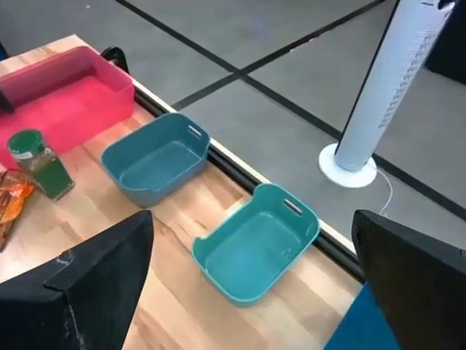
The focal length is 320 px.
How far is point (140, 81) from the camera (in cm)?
208.9
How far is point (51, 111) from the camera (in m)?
0.606
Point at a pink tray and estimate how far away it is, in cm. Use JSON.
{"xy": [69, 93], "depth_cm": 64.1}
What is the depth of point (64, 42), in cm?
75.5
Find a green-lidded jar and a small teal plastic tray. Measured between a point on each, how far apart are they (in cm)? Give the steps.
Green-lidded jar: pixel (34, 156), depth ≈ 41.4 cm
Small teal plastic tray: pixel (244, 257), depth ≈ 43.2 cm
Offset across the image ≈ 30.9 cm
Depth offset = 43.2 - 41.4 = 1.8 cm
Straight-line distance = √(offset across the image² + depth offset²) = √(30.9² + 1.8²) = 31.0 cm
